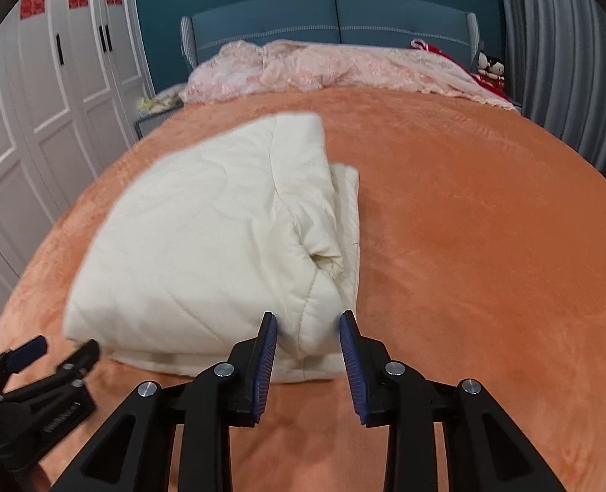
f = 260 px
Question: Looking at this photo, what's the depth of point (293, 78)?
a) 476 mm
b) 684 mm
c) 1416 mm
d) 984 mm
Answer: d) 984 mm

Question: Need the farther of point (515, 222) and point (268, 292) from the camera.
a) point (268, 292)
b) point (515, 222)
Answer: b) point (515, 222)

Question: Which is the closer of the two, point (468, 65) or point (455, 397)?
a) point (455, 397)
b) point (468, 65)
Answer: a) point (455, 397)

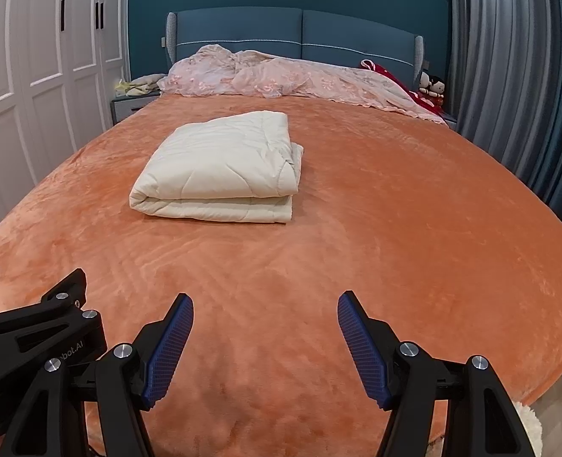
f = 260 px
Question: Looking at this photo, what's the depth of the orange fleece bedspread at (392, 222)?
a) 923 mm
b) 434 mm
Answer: b) 434 mm

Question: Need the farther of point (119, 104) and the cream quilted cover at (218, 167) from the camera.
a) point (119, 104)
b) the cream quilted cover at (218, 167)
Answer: a) point (119, 104)

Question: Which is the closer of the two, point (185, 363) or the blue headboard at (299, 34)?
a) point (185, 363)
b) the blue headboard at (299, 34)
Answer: a) point (185, 363)

